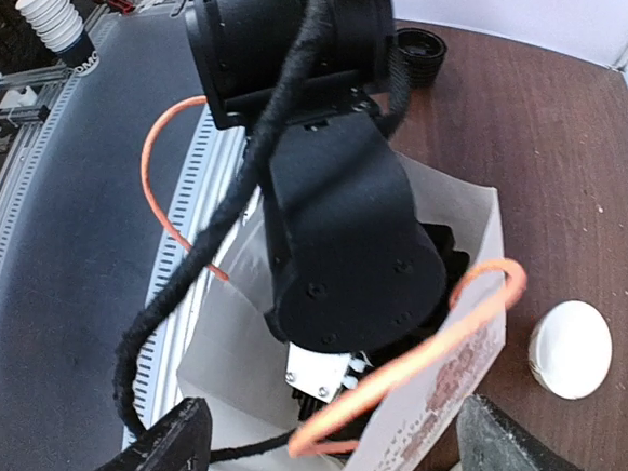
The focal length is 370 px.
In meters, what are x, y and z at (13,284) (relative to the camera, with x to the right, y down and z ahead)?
(-0.510, 0.086, 0.474)

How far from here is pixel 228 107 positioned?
0.481ft

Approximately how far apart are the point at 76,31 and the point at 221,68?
2.162 ft

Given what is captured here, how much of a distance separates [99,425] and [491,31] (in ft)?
3.256

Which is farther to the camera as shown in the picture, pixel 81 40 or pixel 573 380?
pixel 81 40

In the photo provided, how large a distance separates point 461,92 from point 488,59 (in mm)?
115

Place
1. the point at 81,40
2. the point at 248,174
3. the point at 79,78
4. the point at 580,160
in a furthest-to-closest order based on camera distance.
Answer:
the point at 79,78
the point at 81,40
the point at 580,160
the point at 248,174

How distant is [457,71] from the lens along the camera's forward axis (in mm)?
555

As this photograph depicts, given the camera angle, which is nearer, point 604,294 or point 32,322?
point 604,294

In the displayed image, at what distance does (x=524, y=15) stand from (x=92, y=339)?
3.144 feet

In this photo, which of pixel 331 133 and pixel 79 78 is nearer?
pixel 331 133

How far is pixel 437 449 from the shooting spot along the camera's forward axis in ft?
1.225

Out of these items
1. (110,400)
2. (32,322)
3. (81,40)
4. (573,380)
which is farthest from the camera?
(81,40)

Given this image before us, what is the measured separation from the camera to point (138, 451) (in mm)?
64

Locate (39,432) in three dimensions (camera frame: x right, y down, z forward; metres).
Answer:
(-0.419, 0.300, 0.393)

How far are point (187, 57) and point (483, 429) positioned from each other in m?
0.702

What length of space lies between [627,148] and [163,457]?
0.774m

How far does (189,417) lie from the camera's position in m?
0.085

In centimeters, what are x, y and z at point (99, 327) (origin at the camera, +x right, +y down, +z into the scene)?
(-30.0, 13.0, 44.4)

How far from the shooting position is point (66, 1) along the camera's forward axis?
0.474 metres

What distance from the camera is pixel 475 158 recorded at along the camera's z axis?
497mm

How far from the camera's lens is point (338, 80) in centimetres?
14.7

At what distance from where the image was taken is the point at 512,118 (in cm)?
51.8
